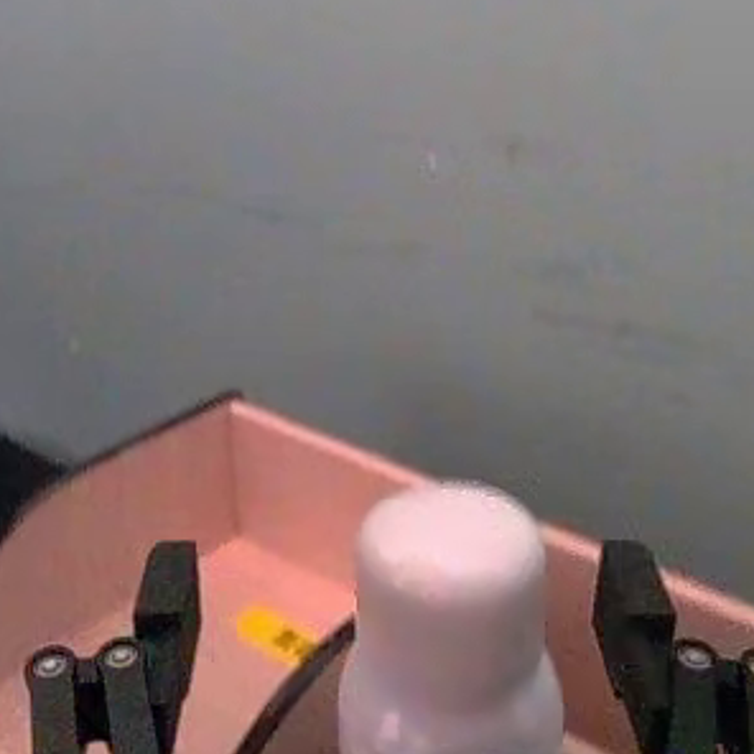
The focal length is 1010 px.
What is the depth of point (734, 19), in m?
0.288
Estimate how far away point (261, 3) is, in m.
0.398
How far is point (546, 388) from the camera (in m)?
0.366
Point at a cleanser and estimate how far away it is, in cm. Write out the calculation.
Position in the image: (441, 635)
Edges: (358, 626), (546, 638)
Size in pixels = √((546 − 358)² + (638 − 626)²) = 188 px
Real size ≈ 3.5 cm
Depth = focal length × real size / size in pixels = 1010 × 3.5 / 188 = 18.8 cm
